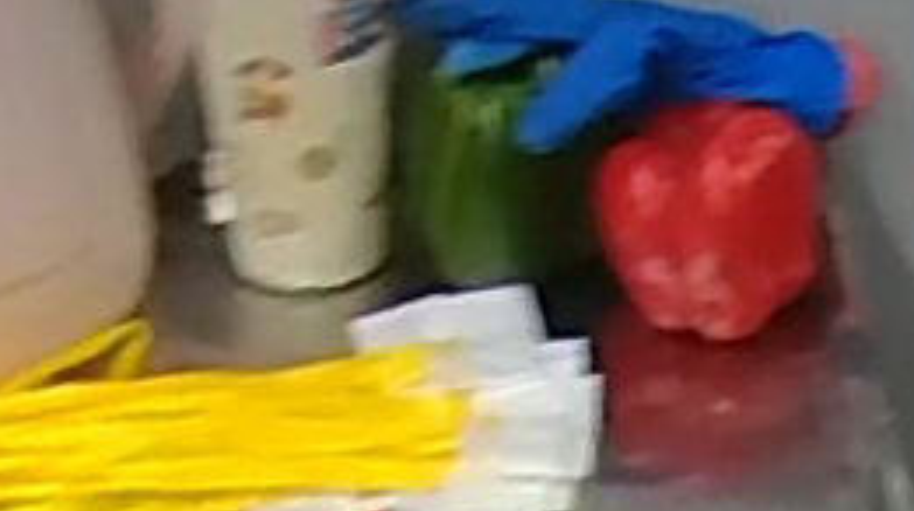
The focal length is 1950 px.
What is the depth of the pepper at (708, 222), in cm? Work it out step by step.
Edges: (708, 102), (708, 340)
Physical size ≈ 9.7 cm
Apparent size = 340 − 102 = 238 px
Depth = focal length × physical size / apparent size = 1950 × 9.7 / 238 = 79.5 cm
